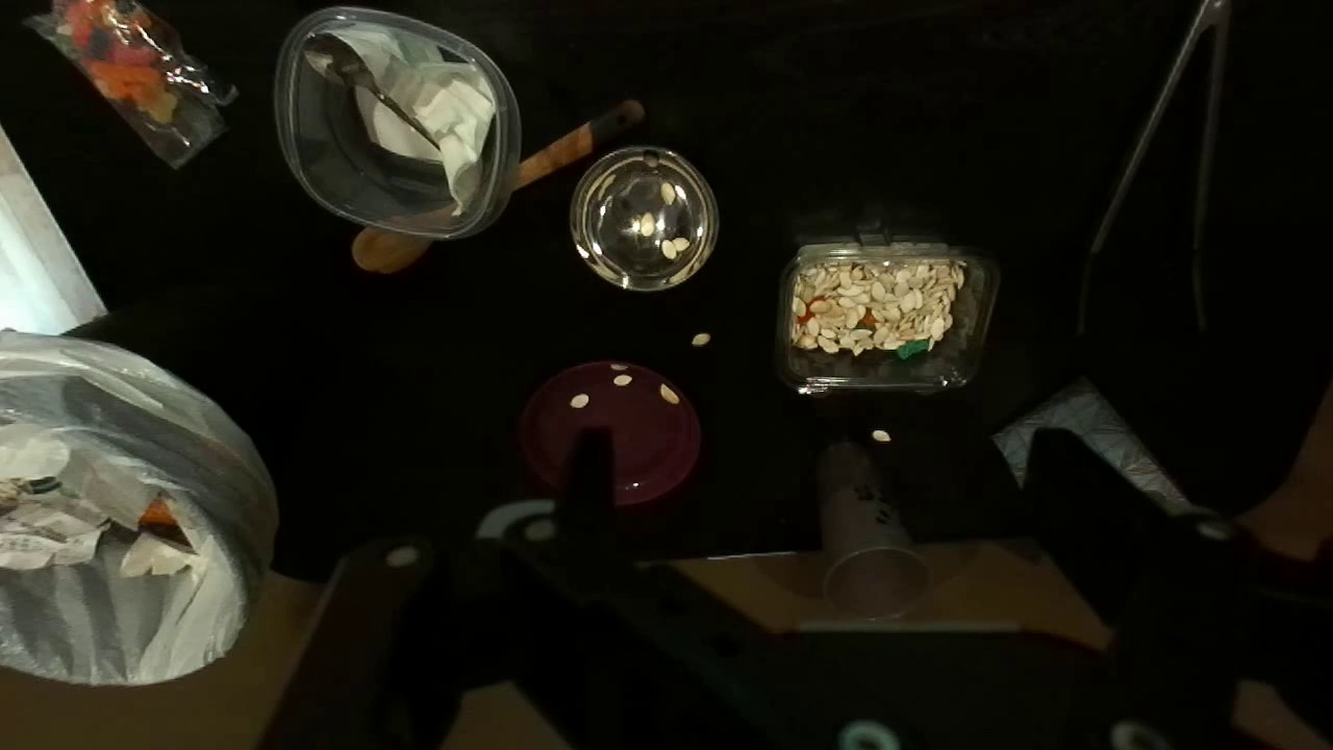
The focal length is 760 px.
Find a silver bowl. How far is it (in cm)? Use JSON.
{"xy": [618, 216], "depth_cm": 64.1}
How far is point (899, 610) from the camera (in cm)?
71.7
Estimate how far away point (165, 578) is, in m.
0.58
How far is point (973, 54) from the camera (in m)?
0.60
